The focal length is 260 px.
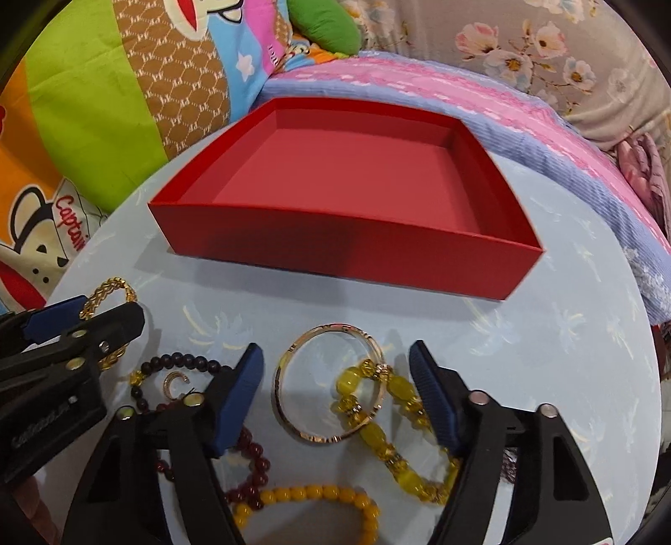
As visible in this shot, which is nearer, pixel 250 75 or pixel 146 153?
pixel 146 153

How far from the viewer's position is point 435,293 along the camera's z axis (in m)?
0.15

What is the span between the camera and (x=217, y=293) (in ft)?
0.50

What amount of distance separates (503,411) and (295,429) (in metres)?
0.09

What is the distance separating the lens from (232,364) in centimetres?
12.6

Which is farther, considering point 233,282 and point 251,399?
point 233,282

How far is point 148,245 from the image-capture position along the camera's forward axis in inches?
6.90

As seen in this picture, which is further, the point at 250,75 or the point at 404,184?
the point at 250,75

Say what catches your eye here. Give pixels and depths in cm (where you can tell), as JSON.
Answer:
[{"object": "yellow bead bracelet", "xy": [377, 436]}, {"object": "red box", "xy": [347, 247], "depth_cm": 13.6}]

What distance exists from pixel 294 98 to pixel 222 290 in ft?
0.87

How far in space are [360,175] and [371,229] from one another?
0.13 metres

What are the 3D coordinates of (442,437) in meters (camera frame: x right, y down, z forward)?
(0.035, 0.051, 0.070)

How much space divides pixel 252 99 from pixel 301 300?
435mm

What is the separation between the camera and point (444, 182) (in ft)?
0.76

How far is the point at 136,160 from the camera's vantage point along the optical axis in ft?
0.73

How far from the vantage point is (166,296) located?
148 mm

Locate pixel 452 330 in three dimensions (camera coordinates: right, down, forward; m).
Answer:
(0.068, 0.028, 0.140)

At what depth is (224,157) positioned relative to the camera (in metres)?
0.20
